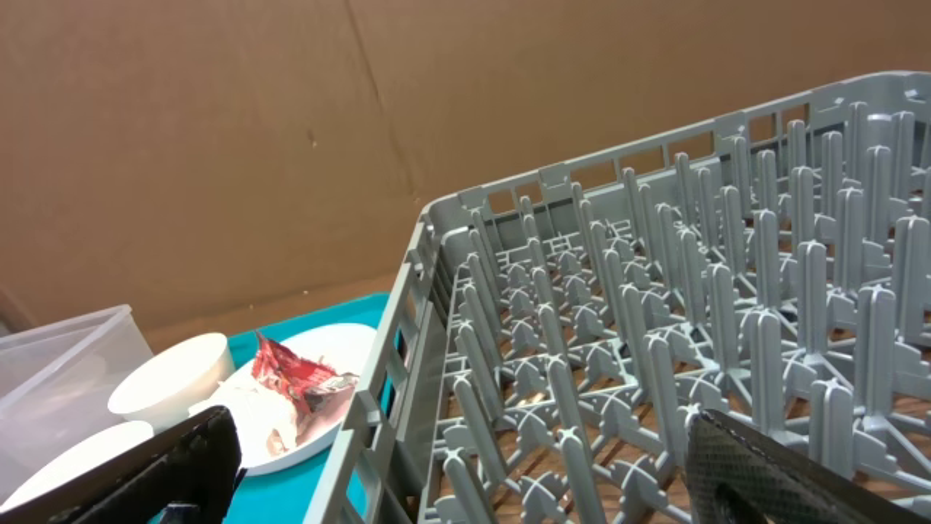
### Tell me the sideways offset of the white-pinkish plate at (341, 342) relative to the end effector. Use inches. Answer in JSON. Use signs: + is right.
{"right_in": -5.0}

